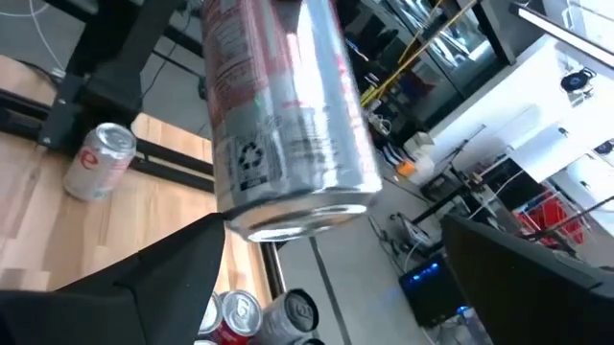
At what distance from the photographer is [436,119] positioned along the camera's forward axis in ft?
13.517

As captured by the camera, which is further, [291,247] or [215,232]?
[291,247]

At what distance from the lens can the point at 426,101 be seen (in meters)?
3.967

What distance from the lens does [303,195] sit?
10.6cm

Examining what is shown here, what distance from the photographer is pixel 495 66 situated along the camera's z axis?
3.731 meters

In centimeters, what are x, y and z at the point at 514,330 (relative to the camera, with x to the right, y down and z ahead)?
(4.9, 3.8, 7.5)

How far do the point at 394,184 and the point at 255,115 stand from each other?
482.9cm

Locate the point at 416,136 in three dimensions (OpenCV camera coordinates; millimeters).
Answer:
(1453, -511, 4356)

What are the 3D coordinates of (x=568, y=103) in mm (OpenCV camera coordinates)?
(3369, -924, 4064)

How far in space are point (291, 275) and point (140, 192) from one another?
1562mm

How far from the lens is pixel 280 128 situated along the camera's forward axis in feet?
0.364

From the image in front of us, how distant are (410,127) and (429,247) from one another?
1641mm

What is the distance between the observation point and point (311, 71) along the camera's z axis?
0.119 metres

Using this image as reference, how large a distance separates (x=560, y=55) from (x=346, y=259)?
3.682 m

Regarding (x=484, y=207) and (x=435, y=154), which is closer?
(x=484, y=207)

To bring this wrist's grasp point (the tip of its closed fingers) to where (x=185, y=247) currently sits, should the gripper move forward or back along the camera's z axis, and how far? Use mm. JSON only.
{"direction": "back", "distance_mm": 33}

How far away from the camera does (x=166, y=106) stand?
2352 mm

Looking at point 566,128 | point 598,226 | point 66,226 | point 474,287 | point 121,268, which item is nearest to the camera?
point 121,268

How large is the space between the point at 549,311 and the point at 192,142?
80.7 centimetres

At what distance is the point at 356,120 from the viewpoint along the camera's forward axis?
122 mm

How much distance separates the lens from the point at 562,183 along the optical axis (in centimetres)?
390.2

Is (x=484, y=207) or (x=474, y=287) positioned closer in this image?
(x=474, y=287)

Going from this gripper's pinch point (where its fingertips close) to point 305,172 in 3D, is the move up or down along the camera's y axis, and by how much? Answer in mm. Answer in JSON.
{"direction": "up", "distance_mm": 19}

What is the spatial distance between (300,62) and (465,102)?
4610 millimetres

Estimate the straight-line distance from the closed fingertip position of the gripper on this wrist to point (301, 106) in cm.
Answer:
4.5

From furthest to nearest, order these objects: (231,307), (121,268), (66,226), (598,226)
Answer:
1. (598,226)
2. (66,226)
3. (231,307)
4. (121,268)

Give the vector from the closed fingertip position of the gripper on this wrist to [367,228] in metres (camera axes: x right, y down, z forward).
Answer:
(0.573, 0.574, 3.208)
